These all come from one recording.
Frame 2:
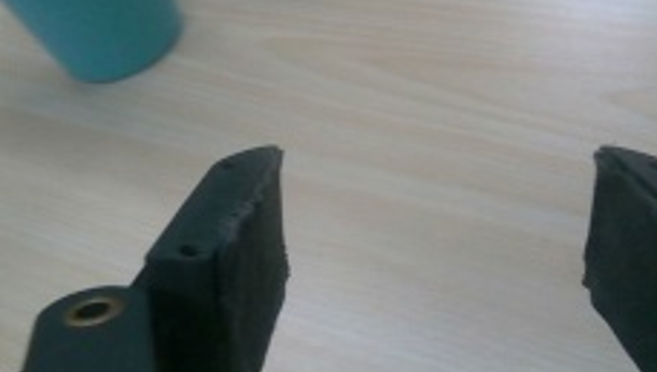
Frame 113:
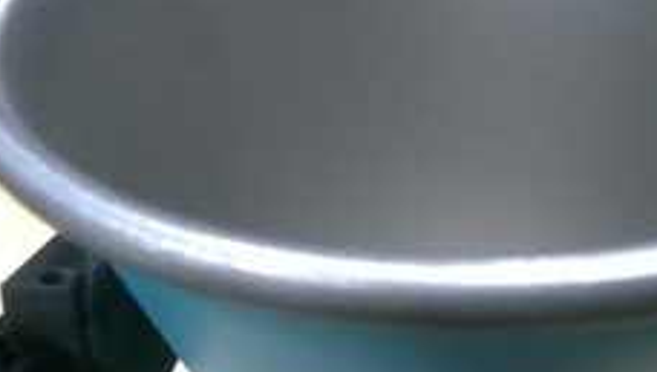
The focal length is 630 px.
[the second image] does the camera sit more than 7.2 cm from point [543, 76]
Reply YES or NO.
YES

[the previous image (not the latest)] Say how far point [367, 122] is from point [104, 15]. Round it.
12 cm or so.

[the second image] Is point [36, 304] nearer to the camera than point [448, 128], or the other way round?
Pretty sure it's point [36, 304].

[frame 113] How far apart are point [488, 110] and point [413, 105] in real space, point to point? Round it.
My estimate is 1 cm.

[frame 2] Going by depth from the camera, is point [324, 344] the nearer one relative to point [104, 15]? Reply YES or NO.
YES

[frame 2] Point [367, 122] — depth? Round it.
Roughly 24 cm.

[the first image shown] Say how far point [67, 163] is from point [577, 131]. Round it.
Looks like 20 cm.

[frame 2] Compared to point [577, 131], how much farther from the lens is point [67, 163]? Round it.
Point [67, 163] is farther by 5 cm.

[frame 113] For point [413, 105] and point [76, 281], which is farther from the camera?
That would be point [413, 105].

